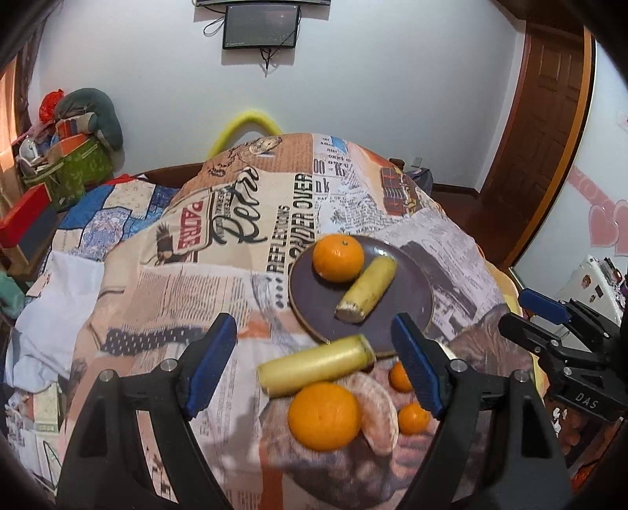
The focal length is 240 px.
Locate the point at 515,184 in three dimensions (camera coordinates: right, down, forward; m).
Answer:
(1.758, -0.598, 1.508)

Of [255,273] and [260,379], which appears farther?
[255,273]

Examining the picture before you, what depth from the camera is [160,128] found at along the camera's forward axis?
1.122m

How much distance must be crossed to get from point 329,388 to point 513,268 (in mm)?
1558

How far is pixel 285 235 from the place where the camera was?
15.27 inches

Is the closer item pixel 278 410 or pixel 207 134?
pixel 278 410

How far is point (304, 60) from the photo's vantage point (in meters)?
1.068

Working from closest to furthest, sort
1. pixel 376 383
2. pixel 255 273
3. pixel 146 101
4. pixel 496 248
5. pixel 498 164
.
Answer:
pixel 376 383
pixel 255 273
pixel 146 101
pixel 496 248
pixel 498 164

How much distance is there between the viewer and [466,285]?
0.357 meters

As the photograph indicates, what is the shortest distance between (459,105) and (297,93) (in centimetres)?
127.5

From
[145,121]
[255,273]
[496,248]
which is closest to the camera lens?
[255,273]

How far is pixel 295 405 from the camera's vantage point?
17.1cm

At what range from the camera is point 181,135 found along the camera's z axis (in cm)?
119.9

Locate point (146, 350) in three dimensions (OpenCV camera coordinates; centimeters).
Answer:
(-19.5, 11.3, 21.2)

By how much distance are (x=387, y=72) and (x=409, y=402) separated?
1.687 meters

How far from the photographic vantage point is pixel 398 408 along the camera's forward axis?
0.199 meters

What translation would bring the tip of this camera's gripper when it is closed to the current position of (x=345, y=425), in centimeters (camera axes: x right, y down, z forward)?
(2.4, 10.0, 2.2)

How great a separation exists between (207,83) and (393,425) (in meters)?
1.576

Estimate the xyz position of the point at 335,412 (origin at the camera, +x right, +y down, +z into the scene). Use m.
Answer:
(0.016, 0.125, 0.160)

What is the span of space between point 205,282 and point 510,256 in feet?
5.169

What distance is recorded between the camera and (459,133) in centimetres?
158.5

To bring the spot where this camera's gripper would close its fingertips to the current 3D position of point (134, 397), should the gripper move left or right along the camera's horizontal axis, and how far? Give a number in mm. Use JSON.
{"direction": "left", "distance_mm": 56}

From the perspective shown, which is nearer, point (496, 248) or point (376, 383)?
point (376, 383)

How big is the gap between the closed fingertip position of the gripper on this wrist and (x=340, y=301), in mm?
172

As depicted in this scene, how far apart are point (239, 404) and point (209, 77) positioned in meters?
1.504

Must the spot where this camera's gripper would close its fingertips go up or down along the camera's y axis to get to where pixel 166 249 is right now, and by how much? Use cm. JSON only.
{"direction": "up", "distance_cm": 4.0}

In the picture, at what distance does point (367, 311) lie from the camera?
0.866ft
